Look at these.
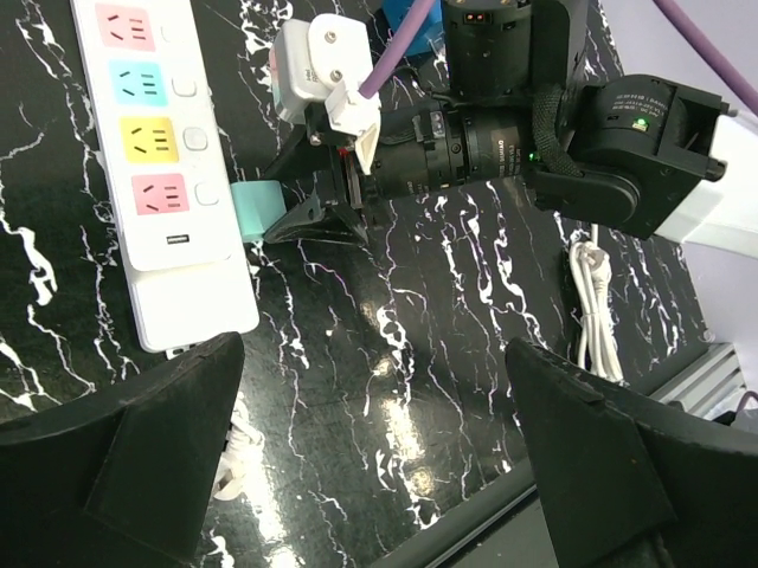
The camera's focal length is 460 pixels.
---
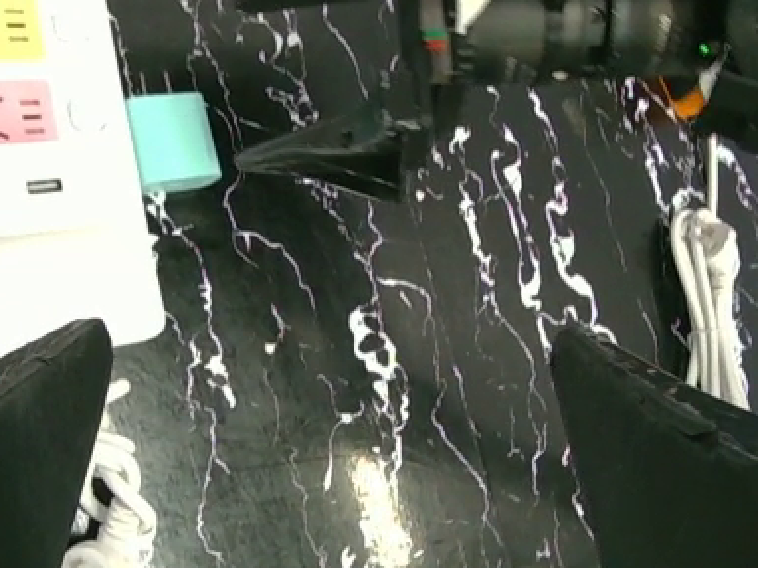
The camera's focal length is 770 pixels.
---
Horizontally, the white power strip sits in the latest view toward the left.
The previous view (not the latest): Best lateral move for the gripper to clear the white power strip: right.
